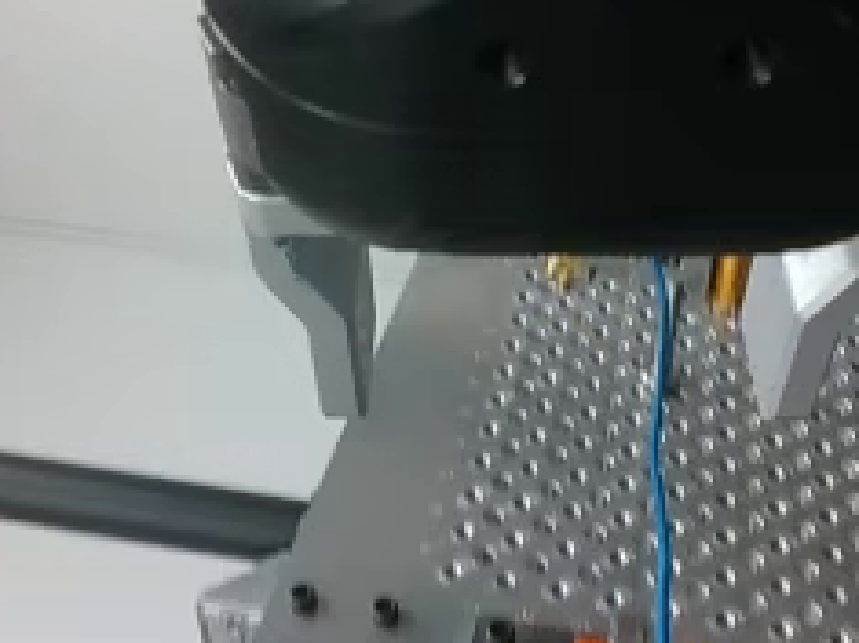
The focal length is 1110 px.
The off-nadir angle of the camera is 53 deg.
